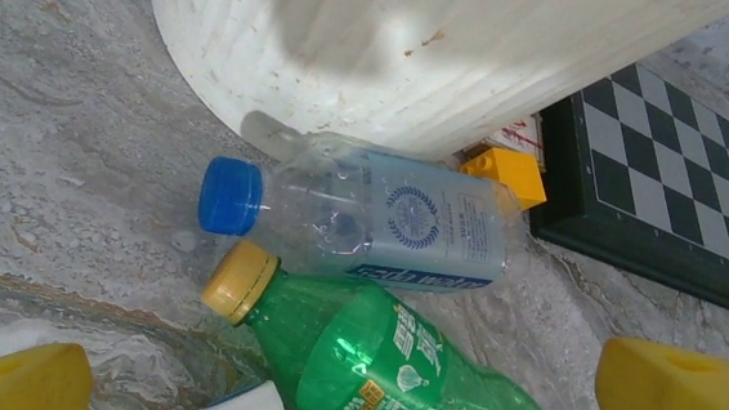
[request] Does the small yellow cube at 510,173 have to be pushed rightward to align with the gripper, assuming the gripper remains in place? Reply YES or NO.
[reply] NO
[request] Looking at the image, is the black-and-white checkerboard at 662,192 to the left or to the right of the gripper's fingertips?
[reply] right
